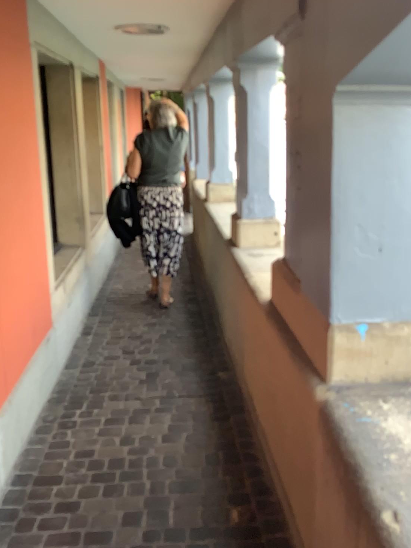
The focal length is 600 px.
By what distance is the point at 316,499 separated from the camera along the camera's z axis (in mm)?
1732

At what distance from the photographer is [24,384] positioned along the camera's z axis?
279 centimetres

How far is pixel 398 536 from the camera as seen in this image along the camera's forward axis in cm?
116

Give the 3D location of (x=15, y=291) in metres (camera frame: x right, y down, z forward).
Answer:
(-0.85, 0.08, 2.70)

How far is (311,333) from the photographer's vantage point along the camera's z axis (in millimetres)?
1915

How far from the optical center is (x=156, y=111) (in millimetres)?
4475

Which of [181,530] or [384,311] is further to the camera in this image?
[181,530]

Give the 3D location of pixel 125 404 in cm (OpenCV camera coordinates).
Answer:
(-42, 68, 315)

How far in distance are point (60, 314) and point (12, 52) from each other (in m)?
1.58

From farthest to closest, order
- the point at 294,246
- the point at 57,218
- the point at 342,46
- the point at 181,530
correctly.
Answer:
1. the point at 57,218
2. the point at 181,530
3. the point at 294,246
4. the point at 342,46

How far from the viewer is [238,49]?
331 centimetres

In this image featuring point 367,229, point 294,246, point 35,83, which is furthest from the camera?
point 35,83

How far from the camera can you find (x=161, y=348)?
3958mm

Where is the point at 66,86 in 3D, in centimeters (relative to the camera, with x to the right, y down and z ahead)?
(-105, -142, 448)

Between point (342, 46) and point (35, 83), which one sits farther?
point (35, 83)

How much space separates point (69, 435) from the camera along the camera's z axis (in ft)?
9.29

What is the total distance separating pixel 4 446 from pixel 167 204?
2514 millimetres

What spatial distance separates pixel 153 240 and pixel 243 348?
6.04 feet

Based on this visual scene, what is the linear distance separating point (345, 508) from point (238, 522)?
0.96 m

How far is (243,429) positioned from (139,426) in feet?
1.65

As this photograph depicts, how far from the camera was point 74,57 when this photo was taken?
4310mm

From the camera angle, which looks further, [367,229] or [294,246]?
[294,246]

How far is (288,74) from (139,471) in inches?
67.1
